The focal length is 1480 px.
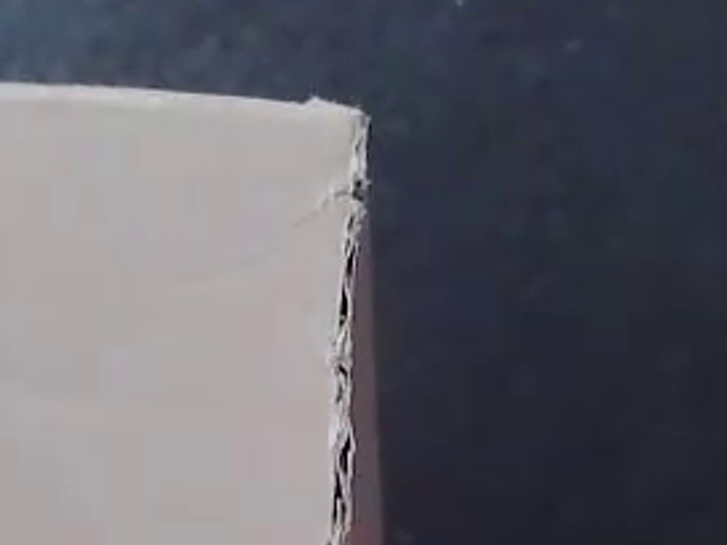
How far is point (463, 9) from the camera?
0.979 feet

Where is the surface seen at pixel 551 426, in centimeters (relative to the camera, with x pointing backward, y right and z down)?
(-28.4, 3.7, 3.0)

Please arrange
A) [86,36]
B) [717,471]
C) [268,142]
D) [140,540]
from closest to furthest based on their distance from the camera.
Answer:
[268,142]
[140,540]
[717,471]
[86,36]

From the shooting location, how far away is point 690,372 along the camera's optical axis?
0.908 ft

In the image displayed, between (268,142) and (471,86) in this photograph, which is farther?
(471,86)

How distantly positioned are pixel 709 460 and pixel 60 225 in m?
0.158

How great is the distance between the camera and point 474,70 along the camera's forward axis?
0.296 meters

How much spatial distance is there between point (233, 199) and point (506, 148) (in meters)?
0.151

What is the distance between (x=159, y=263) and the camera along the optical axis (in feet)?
0.511

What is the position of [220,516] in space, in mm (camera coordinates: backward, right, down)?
(-168, -17, 28)

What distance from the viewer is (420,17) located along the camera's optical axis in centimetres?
30.1

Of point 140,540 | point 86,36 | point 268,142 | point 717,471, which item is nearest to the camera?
point 268,142

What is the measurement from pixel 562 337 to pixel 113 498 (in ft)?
0.433

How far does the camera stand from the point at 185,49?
31.7 cm

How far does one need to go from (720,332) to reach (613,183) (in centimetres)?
3.6

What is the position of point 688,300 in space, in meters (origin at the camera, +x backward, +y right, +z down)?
(-0.278, 0.062, 0.005)

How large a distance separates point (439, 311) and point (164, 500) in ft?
0.429

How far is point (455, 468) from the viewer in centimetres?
28.9

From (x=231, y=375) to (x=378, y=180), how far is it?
0.146 metres

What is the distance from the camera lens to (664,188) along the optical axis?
282 mm

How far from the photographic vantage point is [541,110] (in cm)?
29.1

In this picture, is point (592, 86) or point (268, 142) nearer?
point (268, 142)
